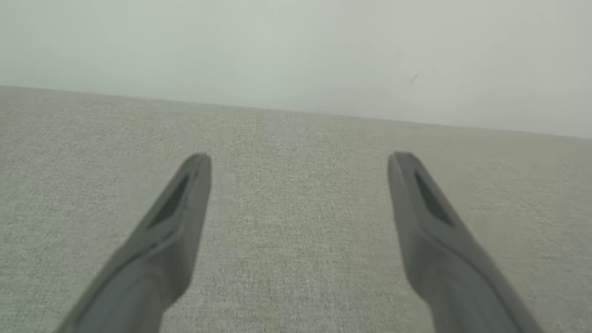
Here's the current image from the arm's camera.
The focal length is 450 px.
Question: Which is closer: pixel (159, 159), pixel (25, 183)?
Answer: pixel (25, 183)

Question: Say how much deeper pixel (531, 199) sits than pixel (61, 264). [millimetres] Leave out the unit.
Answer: 119

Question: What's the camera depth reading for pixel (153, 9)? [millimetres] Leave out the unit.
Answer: 531

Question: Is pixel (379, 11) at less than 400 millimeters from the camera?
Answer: No.

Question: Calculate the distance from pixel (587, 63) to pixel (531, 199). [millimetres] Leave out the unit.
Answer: 412

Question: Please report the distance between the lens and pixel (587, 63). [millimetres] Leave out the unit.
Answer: 628

